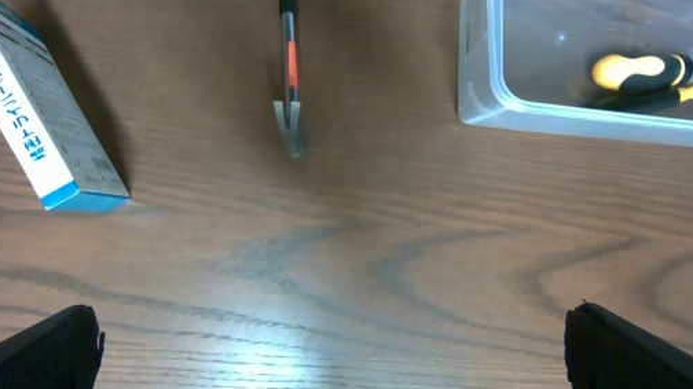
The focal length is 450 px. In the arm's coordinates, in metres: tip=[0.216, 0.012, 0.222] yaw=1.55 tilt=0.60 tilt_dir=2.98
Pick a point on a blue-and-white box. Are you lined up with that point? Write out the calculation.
Blue-and-white box: at (0, 48)
Where the gripper would land if lowered vertically: (312, 259)
Offset right in the image ≈ -0.183 m
Offset up in the image ≈ 0.121 m
Image right, in the arm's axes = (cos(yaw), sin(yaw)) = (cos(1.55), sin(1.55)) = (0.021, 1.000)
Image up, in the arm's axes = (-sin(yaw), cos(yaw)) = (-1.000, 0.021)
Move = offset right × image right + offset up × image up = -0.183 × (0.021, 1.000) + 0.121 × (-1.000, 0.021) = (-0.125, -0.180) m
New position = tip + move = (0.216, 0.012) + (-0.125, -0.180) = (0.091, -0.168) m
Length of the move = √((-0.125)² + (-0.180)²) = 0.219 m
Lined up (within 0.02 m)? 0.219 ≥ 0.02, so no
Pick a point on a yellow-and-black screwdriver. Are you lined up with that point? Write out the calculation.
Yellow-and-black screwdriver: at (648, 73)
Where the gripper would land if lowered vertically: (312, 259)
Offset right in the image ≈ 0.255 m
Offset up in the image ≈ 0.144 m
Image right, in the arm's axes = (cos(yaw), sin(yaw)) = (cos(1.55), sin(1.55)) = (0.021, 1.000)
Image up, in the arm's axes = (-sin(yaw), cos(yaw)) = (-1.000, 0.021)
Move = offset right × image right + offset up × image up = 0.255 × (0.021, 1.000) + 0.144 × (-1.000, 0.021) = (-0.139, 0.258) m
New position = tip + move = (0.216, 0.012) + (-0.139, 0.258) = (0.077, 0.270) m
Length of the move = √((-0.139)² + 0.258²) = 0.293 m
Lined up (within 0.02 m)? 0.293 ≥ 0.02, so no
